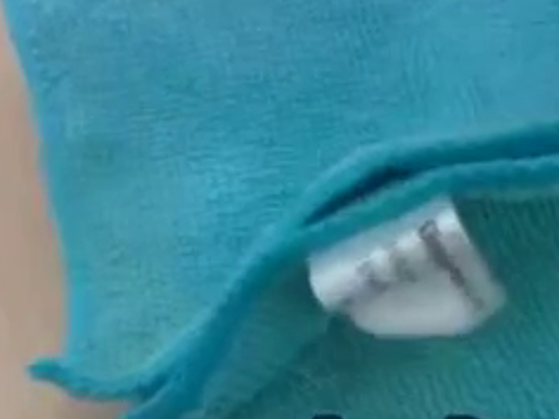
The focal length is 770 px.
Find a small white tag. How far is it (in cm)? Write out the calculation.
Pixel: (406, 273)
Opposite edges: (344, 314), (479, 255)
Size in pixels = sqrt((479 - 344)^2 + (314 - 255)^2) = 147 px
True size: about 2.4 cm
Depth = focal length * true size / size in pixels = 770 * 2.4 / 147 = 12.6 cm
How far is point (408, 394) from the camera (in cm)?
13.3
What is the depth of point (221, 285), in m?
0.140
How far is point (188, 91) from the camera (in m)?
0.154
